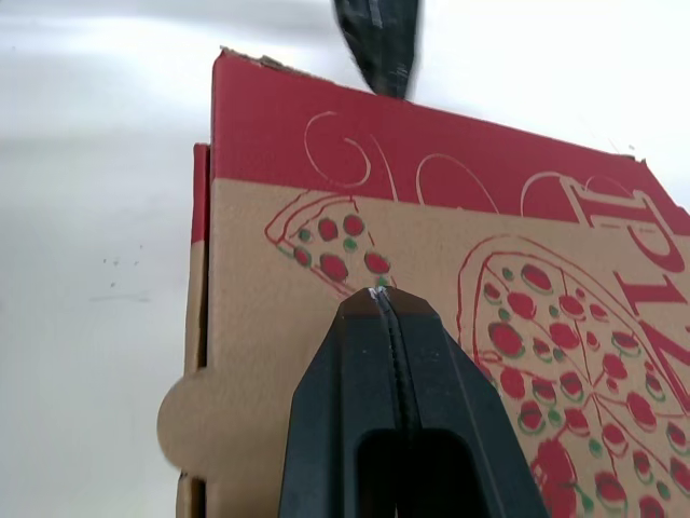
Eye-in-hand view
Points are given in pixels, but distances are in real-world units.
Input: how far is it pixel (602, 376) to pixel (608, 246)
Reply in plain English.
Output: 57 mm
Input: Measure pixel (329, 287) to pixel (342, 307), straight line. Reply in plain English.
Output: Around 20 mm, point to point.
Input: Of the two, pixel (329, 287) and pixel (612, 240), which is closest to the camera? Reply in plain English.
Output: Pixel (329, 287), I think.
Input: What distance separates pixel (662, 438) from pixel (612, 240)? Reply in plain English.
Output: Looks like 70 mm.
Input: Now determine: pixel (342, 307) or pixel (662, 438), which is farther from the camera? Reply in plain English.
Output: Pixel (662, 438) is more distant.
